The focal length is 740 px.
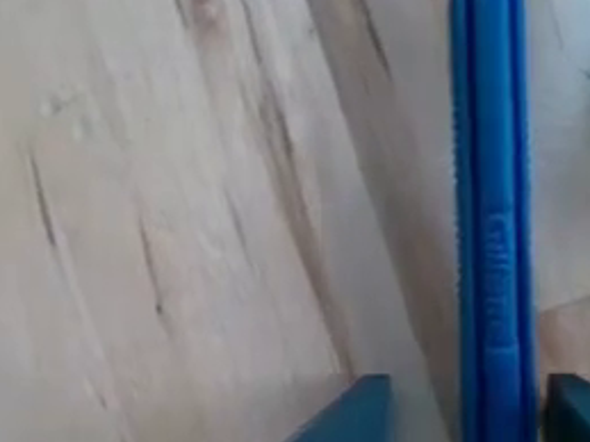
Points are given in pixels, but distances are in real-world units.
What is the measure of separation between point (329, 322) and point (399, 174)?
24 millimetres

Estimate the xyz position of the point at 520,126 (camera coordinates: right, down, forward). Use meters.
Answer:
(0.030, -0.013, 0.097)

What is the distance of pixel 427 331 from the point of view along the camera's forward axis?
0.105m

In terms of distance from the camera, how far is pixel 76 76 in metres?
0.111

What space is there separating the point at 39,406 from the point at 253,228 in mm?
39

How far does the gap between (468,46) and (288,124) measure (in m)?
0.028

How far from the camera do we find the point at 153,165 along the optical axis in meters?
0.109

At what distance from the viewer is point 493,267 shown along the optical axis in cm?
9.5

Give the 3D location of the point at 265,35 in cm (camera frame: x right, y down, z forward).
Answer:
(-0.4, -2.6, 10.9)

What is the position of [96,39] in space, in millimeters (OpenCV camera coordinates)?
(-27, -25, 111)

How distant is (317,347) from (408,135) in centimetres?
3.3

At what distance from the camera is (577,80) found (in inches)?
4.15

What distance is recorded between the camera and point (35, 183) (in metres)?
0.110

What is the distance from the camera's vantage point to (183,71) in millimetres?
110

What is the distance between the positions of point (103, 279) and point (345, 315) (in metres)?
0.034

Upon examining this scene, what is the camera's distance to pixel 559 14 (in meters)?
0.106

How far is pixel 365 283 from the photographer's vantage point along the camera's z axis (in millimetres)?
106
